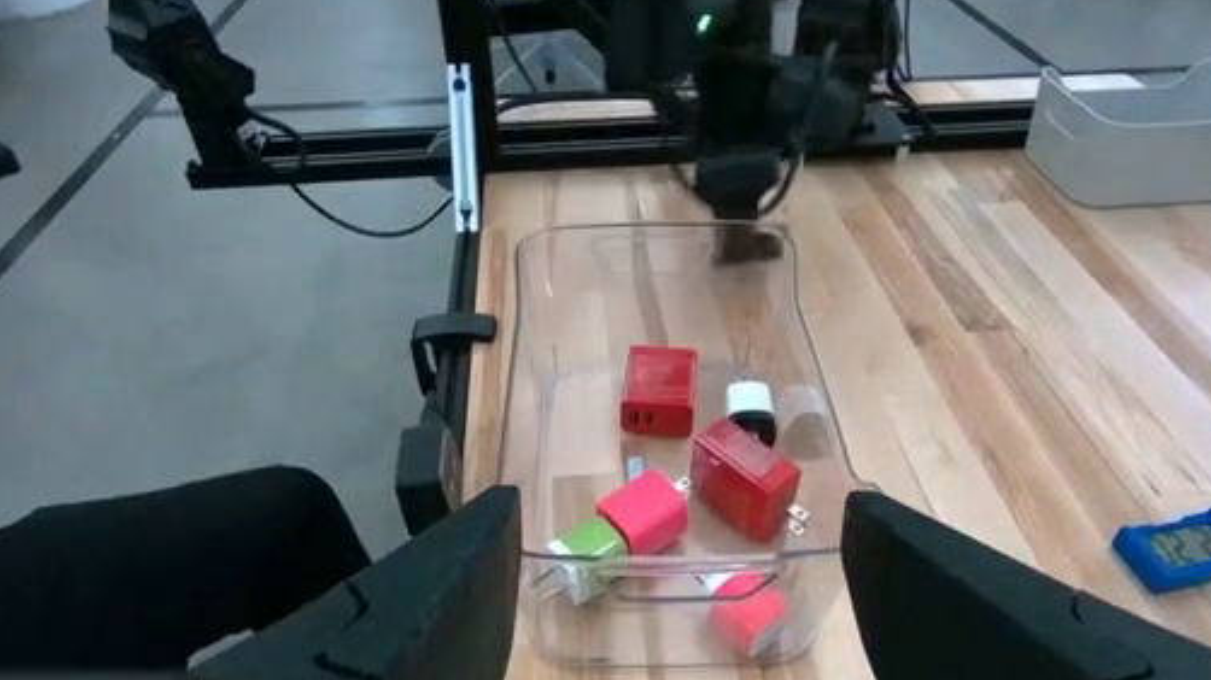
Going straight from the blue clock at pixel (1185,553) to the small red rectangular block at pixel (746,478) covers 236 millimeters.
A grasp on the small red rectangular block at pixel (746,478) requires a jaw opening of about 61 millimeters.
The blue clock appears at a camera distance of 410 millimeters.
